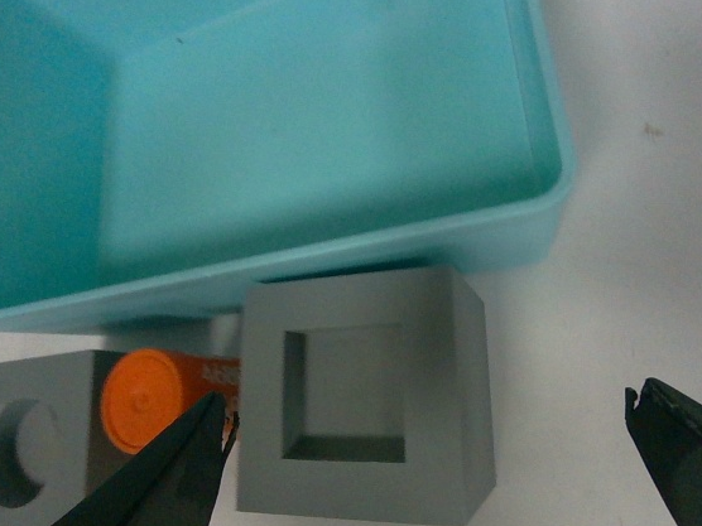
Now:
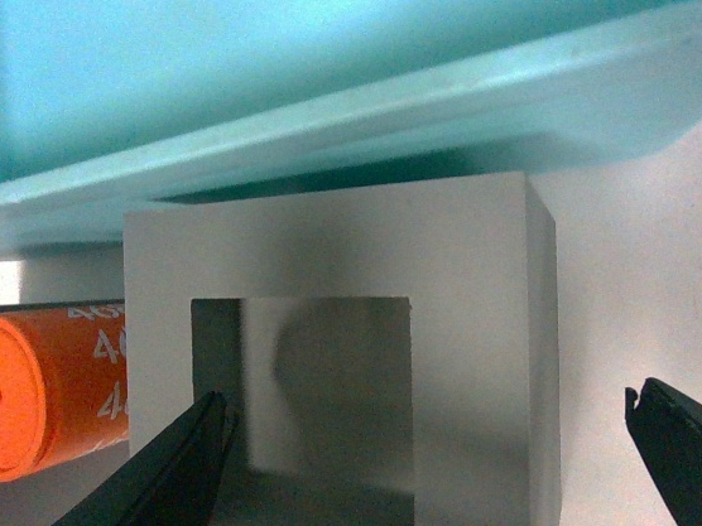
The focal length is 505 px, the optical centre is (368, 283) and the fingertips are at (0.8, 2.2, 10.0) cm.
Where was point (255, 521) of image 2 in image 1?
[312, 455]
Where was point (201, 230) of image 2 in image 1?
[290, 294]
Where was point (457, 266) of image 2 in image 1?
[419, 307]
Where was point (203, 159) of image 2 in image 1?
[304, 258]
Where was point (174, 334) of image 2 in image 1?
[273, 351]
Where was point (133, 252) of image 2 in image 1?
[251, 307]
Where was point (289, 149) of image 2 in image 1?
[347, 254]
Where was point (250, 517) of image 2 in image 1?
[308, 454]
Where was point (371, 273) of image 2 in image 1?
[379, 312]
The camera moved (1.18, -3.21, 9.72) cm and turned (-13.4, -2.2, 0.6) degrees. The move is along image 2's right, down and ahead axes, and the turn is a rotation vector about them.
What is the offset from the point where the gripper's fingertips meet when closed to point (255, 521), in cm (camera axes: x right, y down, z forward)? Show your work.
Same point in image 1: (312, 455)
Lens distortion: small
Corrected for the turn = (312, 455) rotated by (13.4, 2.2, -0.6) degrees = (335, 331)
Disparity in y = 331 - 521 = -190 px
Pixels from centre = 331 - 283 = 48 px
Depth = (focal length * move down - pixels from centre * move ahead) / disparity = (505 * (-3.21) - 48 * 9.72) / (-190) = (-1621.05 - 466.56) / (-190) = -2087.61 / (-190) = 11.0 cm
Right of the camera = (x - centre x) * depth / focal length = (255 - 368) * 11.0 / 505 = -2.5 cm
Down from the camera = (y - centre y) * depth / focal length = (521 - 283) * 11.0 / 505 = 5.2 cm
Offset = (right, down, depth) - fingertips = (-2.5, 5.2, 11.0) - (0.8, 2.2, 10.0) = (-3.3, 3.0, 1.0) cm
Between the fingers? no
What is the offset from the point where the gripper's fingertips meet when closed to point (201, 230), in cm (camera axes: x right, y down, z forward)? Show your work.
Same point in image 1: (290, 294)
Lens distortion: small
Corrected for the turn = (290, 294) rotated by (13.4, 2.2, -0.6) degrees = (308, 175)
Disparity in x = 308 - 201 = 107 px
Pixels from centre = 308 - 368 = -60 px
Depth = (focal length * move right - pixels from centre * move ahead) / disparity = (505 * 1.18 - (-60) * 9.72) / 107 = (595.9 - (-583.2)) / 107 = 1179.1 / 107 = 11.0 cm
Right of the camera = (x - centre x) * depth / focal length = (201 - 368) * 11.0 / 505 = -3.6 cm
Down from the camera = (y - centre y) * depth / focal length = (230 - 283) * 11.0 / 505 = -1.2 cm
Offset = (right, down, depth) - fingertips = (-3.6, -1.2, 11.0) - (0.8, 2.2, 10.0) = (-4.4, -3.4, 1.0) cm
Between the fingers? no
